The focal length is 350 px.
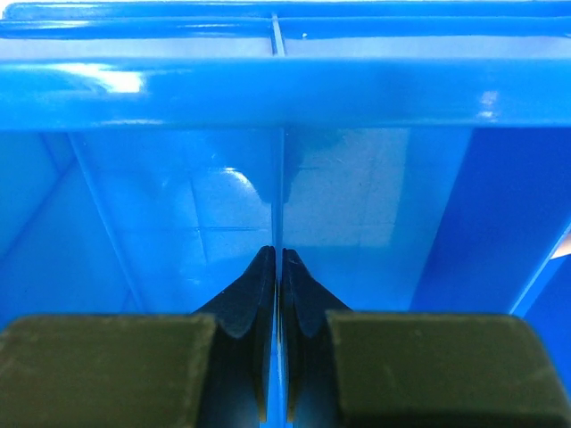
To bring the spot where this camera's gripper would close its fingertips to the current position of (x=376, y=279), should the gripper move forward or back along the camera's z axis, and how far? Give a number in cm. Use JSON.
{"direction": "forward", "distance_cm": 4.7}

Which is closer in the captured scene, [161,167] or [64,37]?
[64,37]

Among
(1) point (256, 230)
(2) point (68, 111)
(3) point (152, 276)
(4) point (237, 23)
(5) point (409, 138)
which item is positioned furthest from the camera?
(3) point (152, 276)

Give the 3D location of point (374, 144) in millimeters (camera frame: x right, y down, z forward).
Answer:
(40, -30, 154)

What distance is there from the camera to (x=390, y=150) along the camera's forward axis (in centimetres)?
15.5

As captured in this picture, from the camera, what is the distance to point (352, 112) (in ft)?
0.245

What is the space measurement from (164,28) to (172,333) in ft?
0.376

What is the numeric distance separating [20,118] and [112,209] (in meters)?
0.101

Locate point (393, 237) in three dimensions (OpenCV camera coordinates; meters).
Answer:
(0.057, 0.013, 0.182)

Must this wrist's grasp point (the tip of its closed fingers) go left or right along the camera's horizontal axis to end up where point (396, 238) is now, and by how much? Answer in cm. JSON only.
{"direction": "right", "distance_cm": 6.2}

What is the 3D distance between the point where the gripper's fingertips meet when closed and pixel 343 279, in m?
0.061

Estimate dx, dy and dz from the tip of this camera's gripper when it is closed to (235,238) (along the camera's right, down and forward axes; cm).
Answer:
(-2.1, -0.6, 3.0)

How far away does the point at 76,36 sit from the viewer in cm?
11.8

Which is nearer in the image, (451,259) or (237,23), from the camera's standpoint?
(237,23)

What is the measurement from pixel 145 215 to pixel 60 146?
0.159 feet

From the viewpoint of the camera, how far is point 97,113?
0.240 feet

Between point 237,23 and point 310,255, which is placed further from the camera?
point 310,255

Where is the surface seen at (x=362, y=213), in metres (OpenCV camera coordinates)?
(0.039, 0.000, 0.174)

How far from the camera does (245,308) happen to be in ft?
0.274

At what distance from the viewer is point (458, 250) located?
174 mm

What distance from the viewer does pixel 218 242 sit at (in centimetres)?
18.2

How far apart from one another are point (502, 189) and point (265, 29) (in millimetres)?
113

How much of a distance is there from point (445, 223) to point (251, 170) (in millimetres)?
101

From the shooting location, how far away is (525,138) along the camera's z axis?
131mm

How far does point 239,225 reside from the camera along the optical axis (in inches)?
6.88

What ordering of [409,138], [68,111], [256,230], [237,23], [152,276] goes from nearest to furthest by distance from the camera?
[68,111] → [237,23] → [409,138] → [256,230] → [152,276]
